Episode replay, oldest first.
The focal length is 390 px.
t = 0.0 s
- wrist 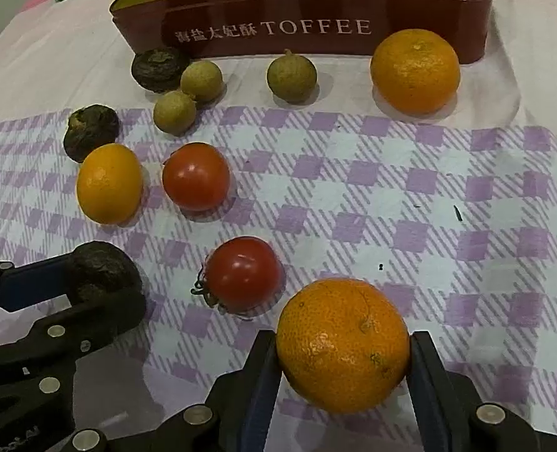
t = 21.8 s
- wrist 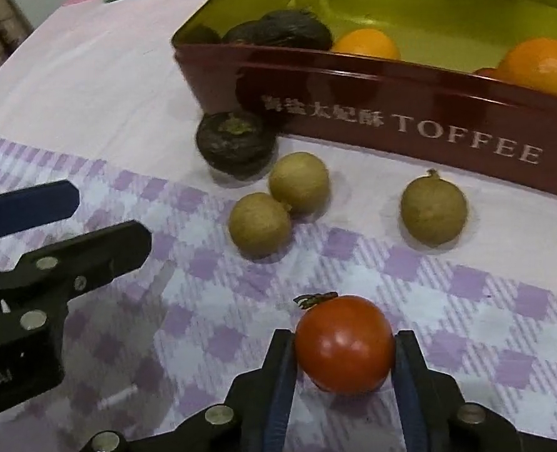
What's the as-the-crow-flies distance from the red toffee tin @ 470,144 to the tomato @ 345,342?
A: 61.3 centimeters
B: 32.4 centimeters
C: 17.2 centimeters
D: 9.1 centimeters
D
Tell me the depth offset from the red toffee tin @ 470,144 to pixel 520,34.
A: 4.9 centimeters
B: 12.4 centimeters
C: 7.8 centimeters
A
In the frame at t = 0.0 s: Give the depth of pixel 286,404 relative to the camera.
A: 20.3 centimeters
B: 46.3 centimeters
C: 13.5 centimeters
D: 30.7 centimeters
C
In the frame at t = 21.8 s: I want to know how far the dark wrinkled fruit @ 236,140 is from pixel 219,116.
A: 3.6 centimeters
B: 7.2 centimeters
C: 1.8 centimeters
C
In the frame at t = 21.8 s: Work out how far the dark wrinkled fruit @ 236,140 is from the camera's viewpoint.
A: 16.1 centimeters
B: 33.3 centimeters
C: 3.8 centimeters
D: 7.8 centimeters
A
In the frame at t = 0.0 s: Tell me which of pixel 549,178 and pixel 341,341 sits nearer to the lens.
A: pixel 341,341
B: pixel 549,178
A
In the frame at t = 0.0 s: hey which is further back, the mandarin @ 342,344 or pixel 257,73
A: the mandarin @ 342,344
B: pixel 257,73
B
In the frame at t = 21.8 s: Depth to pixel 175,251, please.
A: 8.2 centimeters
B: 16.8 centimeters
B
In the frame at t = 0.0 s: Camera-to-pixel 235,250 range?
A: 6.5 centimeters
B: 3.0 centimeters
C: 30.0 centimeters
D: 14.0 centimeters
D
